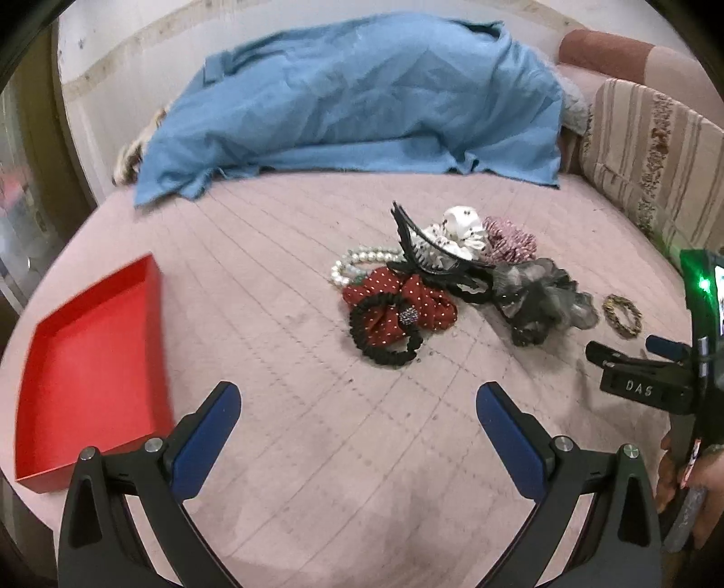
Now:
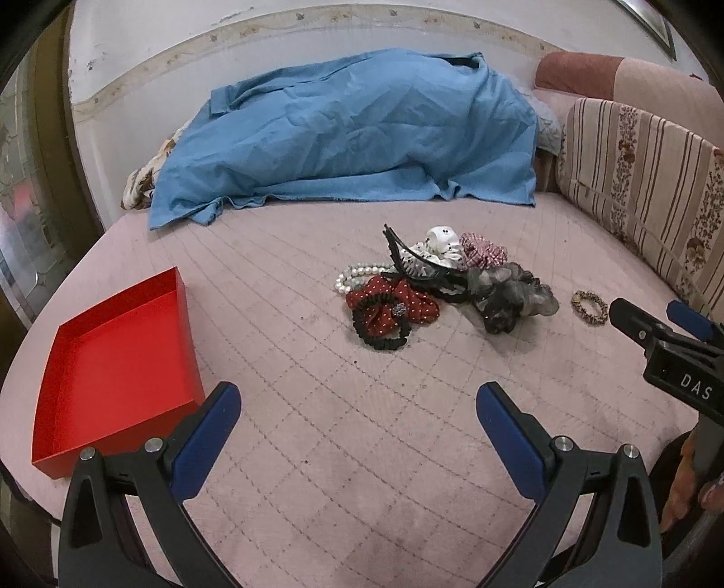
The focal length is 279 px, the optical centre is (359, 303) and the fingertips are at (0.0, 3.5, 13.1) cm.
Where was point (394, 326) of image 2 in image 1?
[401, 336]
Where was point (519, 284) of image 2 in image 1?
[559, 292]
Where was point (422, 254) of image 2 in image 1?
[438, 240]
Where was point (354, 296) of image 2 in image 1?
[353, 293]
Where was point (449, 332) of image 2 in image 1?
[468, 342]
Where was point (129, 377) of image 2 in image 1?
[99, 385]
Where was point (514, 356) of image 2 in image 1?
[542, 376]
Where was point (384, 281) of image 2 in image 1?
[391, 273]
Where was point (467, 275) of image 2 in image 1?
[493, 271]
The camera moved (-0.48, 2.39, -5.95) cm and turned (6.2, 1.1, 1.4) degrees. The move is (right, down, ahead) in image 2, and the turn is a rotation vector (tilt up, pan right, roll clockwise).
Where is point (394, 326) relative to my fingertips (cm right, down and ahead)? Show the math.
Match in image 1: (401, 336)
Lens distortion: small
With the camera's turn undone = (401, 336) rotated by (-6.2, -1.1, -1.4) degrees = (397, 366)
Shift in y = 366 - 326 = 40 px
Pixels from centre = 366 - 303 = 63 px
Depth = (focal length × move down - pixels from centre × move ahead) / shift = (279 × 2.39 - 63 × (-5.95)) / 40 = (666.81 - (-374.85)) / 40 = 1041.66 / 40 = 26.0 cm
Right of the camera = (x - centre x) × depth / focal length = (394 - 359) × 26.0 / 279 = 3.3 cm
Down from the camera = (y - centre y) × depth / focal length = (326 - 303) × 26.0 / 279 = 2.1 cm
From the fingertips = (right, down, depth) - fingertips = (3.3, 2.1, 26.0) - (0.0, 3.5, 13.1) = (3.3, -1.4, 12.9) cm
Between the fingers? no
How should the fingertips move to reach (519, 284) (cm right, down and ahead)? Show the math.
Match in image 1: (559, 292)
Lens distortion: too large to triangulate
Depth by eye ≈ 23.4 cm
Right of the camera ≈ 15.3 cm
Down from the camera ≈ -1.8 cm
From the fingertips = (right, down, depth) - fingertips = (15.3, -1.8, 23.4) - (0.0, 3.5, 13.1) = (15.3, -5.3, 10.3) cm
Between the fingers? no
